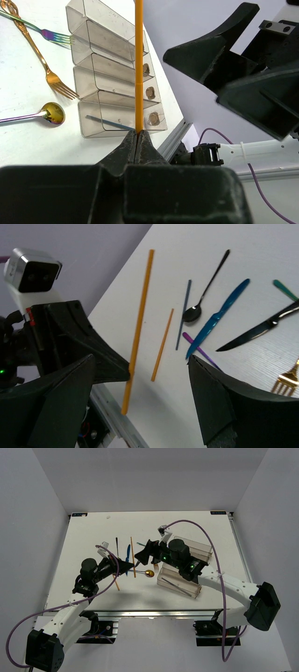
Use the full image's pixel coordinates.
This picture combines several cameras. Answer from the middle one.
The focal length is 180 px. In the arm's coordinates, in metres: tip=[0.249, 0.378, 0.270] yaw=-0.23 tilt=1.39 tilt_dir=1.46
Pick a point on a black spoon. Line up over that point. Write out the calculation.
Black spoon: at (192, 313)
Spot straight below the gripper: (219, 400)
Offset right in the picture ≈ -0.024 m
Offset up in the picture ≈ 0.189 m
Picture right, in the arm's axes = (cos(yaw), sin(yaw)) = (cos(-0.23), sin(-0.23)) = (0.974, -0.228)
Picture up, in the arm's axes = (-sin(yaw), cos(yaw)) = (0.228, 0.974)
Move = offset right × picture right + offset up × picture up = -0.024 × (0.974, -0.228) + 0.189 × (0.228, 0.974) = (0.020, 0.190) m
Goal = tip + move = (0.249, 0.378) + (0.020, 0.190) = (0.269, 0.568) m
Length of the move = √(0.020² + 0.190²) = 0.191 m
Lined up to begin with (within 0.02 m)? 0.191 ≥ 0.02, so no
